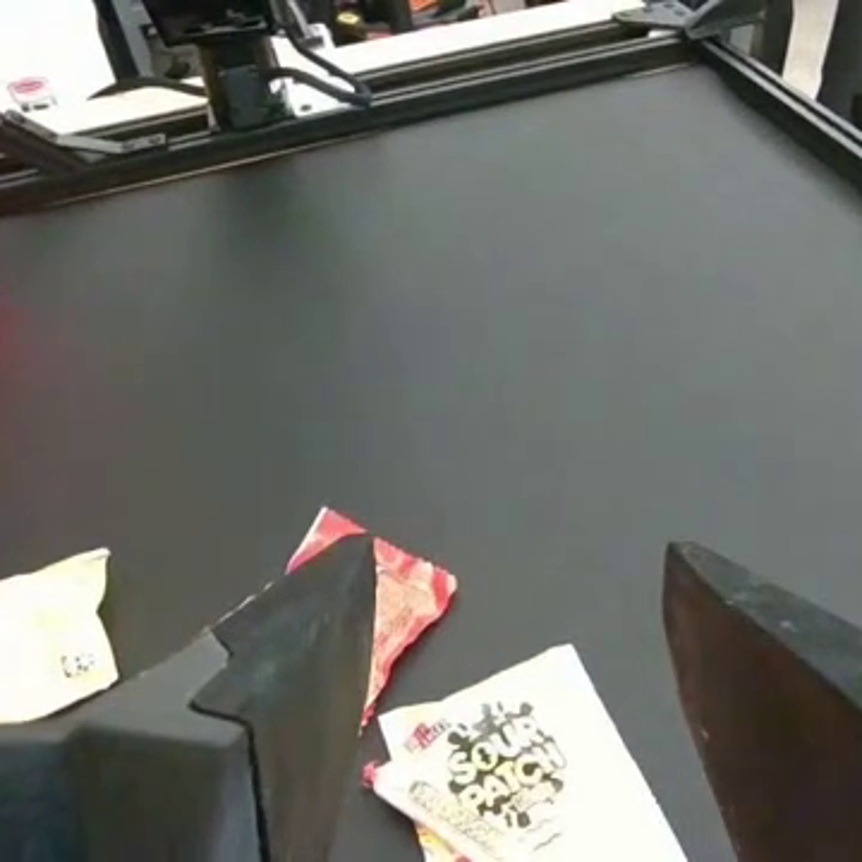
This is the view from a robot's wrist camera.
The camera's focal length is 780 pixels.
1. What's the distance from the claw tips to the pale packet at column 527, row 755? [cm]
The gap is 17.5 centimetres.
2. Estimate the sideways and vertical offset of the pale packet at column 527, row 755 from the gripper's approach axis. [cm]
It's 1.2 centimetres right and 13.6 centimetres down.
